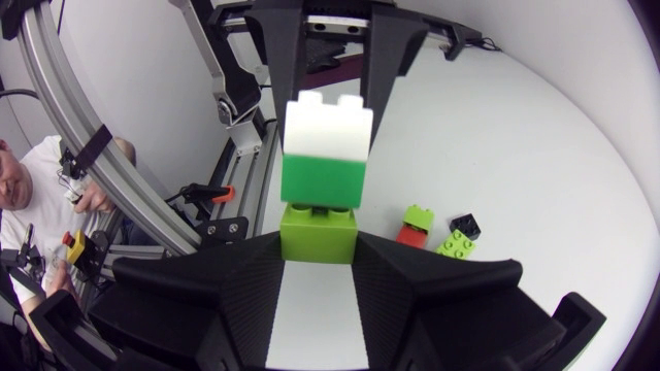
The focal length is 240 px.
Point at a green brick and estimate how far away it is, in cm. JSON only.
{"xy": [322, 180], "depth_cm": 8.7}
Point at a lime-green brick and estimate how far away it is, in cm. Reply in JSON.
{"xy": [317, 231], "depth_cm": 10.2}
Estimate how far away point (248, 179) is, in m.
0.39
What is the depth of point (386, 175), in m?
0.37
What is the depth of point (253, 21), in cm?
10.0
